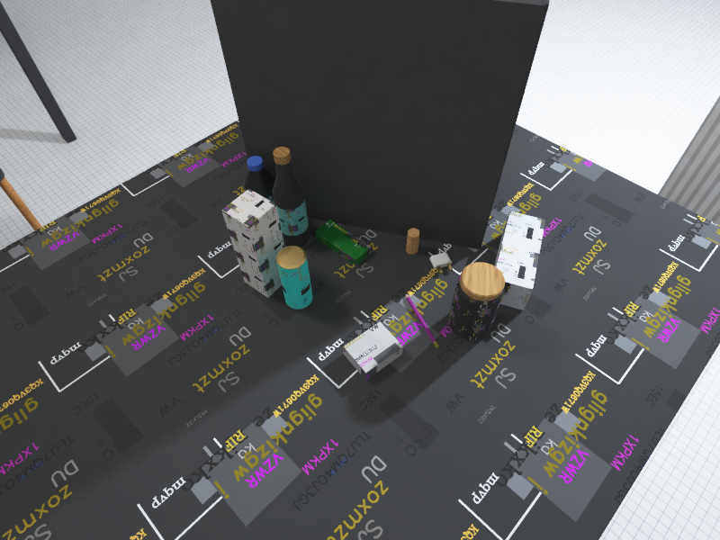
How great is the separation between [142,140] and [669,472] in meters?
2.54

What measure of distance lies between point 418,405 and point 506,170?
2.098 ft

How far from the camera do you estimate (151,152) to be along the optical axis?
2.41 metres

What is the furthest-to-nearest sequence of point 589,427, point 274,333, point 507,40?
point 274,333 → point 589,427 → point 507,40

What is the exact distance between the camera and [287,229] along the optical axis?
101.4 centimetres

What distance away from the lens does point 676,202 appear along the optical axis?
190.6 centimetres

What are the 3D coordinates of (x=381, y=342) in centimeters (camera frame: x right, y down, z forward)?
(3.7, 12.8, 88.4)

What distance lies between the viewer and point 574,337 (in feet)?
3.02

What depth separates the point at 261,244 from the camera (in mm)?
872

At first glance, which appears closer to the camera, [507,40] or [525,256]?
[507,40]

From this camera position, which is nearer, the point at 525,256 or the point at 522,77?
the point at 522,77

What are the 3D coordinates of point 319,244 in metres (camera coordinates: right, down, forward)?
(-0.087, -0.055, 1.065)

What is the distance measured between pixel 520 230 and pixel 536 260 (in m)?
0.08

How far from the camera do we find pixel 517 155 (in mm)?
1235

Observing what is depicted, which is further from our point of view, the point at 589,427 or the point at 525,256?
the point at 525,256

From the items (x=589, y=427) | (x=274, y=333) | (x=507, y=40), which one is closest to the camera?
(x=507, y=40)

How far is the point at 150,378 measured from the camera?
0.88 m

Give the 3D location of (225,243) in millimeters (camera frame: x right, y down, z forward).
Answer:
(-287, -57, 1069)

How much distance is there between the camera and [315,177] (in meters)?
1.01

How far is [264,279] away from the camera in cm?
93.5

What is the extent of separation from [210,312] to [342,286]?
0.26 meters

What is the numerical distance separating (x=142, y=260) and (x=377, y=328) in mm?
519

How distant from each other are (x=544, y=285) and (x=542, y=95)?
2021mm
